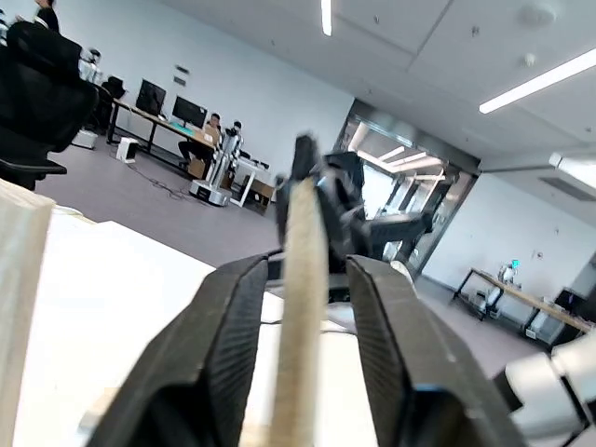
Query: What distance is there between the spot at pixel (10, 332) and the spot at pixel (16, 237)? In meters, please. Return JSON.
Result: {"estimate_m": 0.045}
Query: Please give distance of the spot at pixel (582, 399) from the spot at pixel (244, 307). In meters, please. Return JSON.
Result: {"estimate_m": 0.365}
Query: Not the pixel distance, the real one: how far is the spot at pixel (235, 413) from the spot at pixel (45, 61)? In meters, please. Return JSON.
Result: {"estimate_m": 1.613}
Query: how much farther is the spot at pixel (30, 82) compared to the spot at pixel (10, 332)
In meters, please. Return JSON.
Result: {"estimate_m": 0.973}
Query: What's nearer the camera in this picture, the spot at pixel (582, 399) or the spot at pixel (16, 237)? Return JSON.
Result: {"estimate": "spot at pixel (16, 237)"}
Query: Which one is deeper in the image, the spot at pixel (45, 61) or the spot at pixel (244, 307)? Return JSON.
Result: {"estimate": "spot at pixel (45, 61)"}
